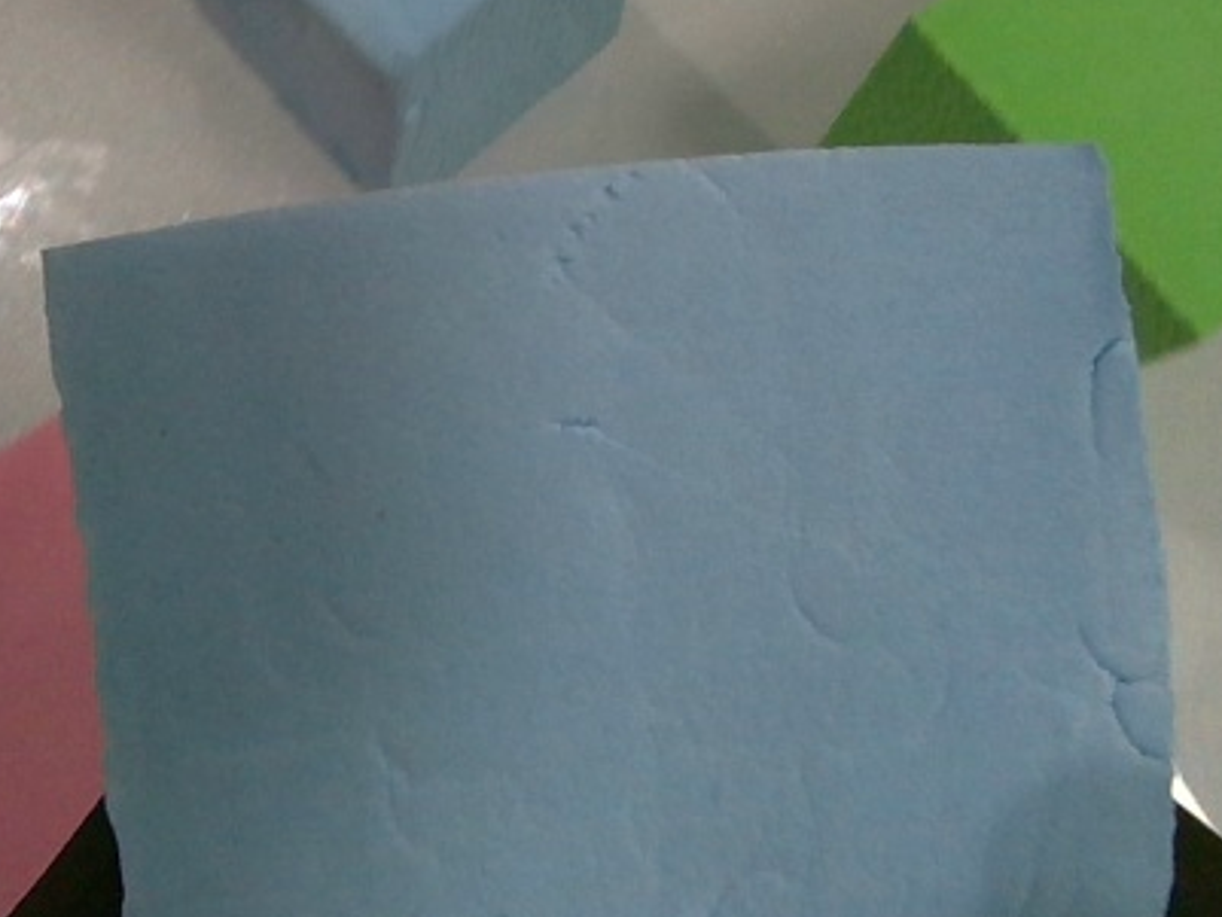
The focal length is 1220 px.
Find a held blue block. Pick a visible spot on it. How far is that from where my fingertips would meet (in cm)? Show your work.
Where the fingertips would meet: at (544, 578), depth ≈ 10.2 cm
Held blue block: at (626, 610), depth ≈ 6.3 cm
Ahead = object depth − fingertip depth = 6.3 − 10.2 = -3.9 cm
Right of the fingertips ≈ 0.1 cm
Down from the fingertips ≈ -0.6 cm
Distance = √(ahead² + right² + down²) = √((-3.9)² + 0.1² + (-0.6)²) = 3.9 cm
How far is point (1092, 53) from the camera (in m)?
0.175
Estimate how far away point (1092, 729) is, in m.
0.063
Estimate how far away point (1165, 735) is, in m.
0.064
